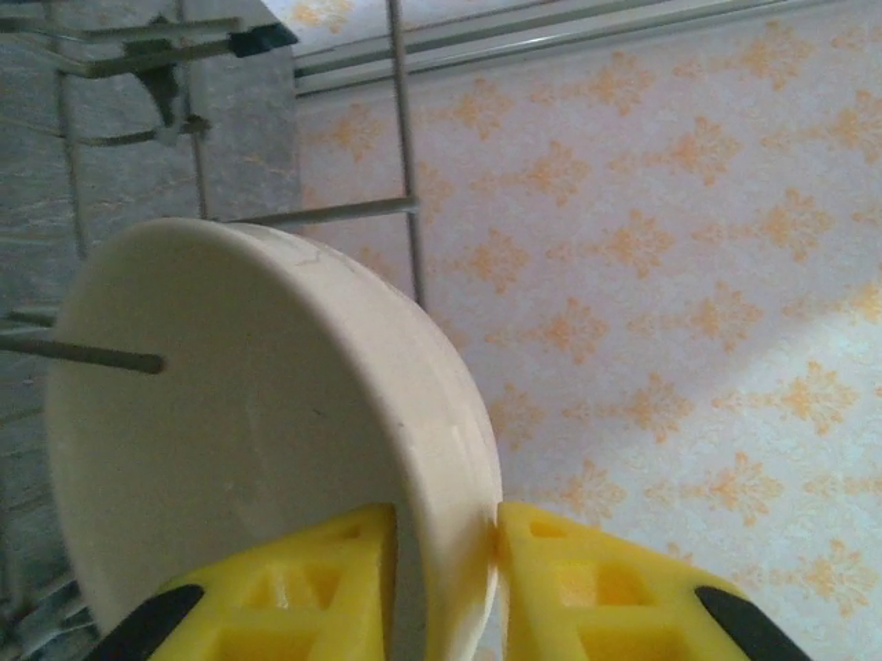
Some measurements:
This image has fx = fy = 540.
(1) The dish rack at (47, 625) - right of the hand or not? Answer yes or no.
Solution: No
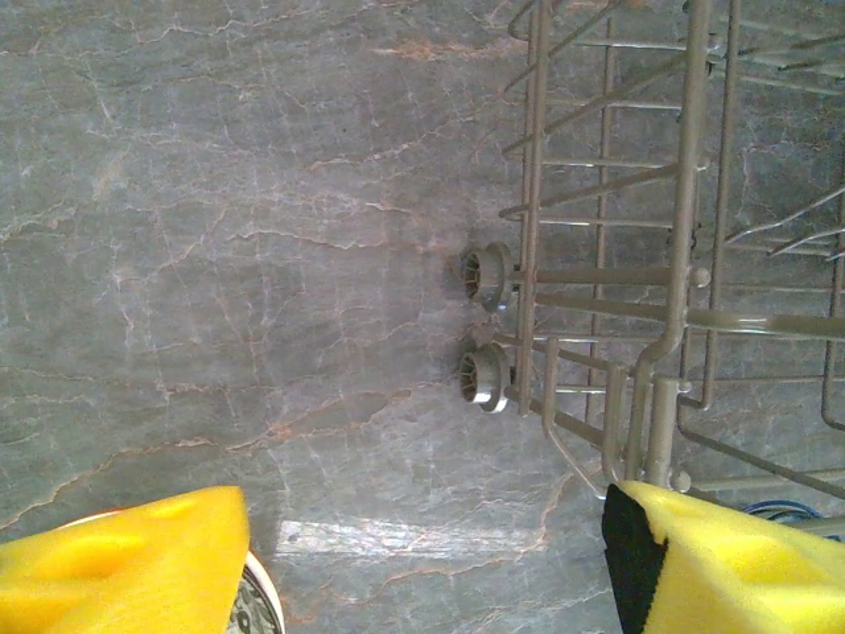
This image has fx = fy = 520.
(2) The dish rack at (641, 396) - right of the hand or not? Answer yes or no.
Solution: Yes
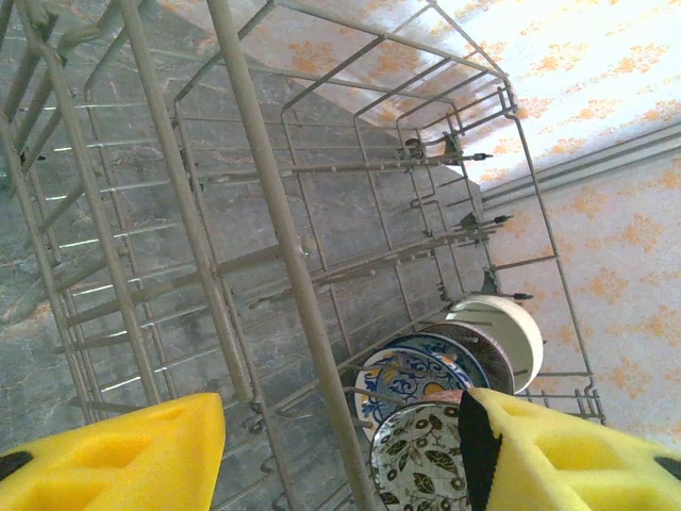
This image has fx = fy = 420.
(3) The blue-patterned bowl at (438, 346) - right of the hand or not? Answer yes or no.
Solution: Yes
